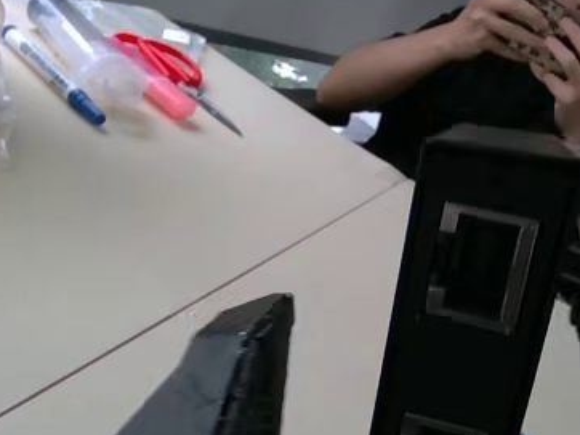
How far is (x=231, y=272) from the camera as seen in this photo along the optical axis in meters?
0.388

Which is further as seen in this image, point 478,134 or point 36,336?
point 36,336

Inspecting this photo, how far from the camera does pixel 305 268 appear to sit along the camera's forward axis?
428 mm

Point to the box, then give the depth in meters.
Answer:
(479,347), 0.088 meters

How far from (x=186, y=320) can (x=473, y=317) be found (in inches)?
10.05

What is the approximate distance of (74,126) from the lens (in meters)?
0.460

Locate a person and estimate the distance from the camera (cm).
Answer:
(551, 42), 69.2 cm

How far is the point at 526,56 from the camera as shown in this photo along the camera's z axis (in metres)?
0.720

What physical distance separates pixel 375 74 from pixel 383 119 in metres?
0.093

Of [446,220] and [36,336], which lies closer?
[446,220]

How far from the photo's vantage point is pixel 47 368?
0.873 ft

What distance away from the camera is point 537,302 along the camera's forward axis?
0.085 meters

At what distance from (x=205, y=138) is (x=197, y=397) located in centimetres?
48.9

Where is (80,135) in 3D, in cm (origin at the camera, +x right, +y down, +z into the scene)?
(-14.0, -5.4, 45.4)

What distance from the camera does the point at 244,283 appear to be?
15.05 inches

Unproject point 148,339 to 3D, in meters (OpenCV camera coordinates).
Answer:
(-0.066, 0.058, 0.304)

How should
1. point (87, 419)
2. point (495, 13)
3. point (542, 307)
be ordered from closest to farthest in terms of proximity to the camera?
point (542, 307)
point (87, 419)
point (495, 13)

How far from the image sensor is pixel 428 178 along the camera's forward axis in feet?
0.292

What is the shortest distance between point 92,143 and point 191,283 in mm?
149
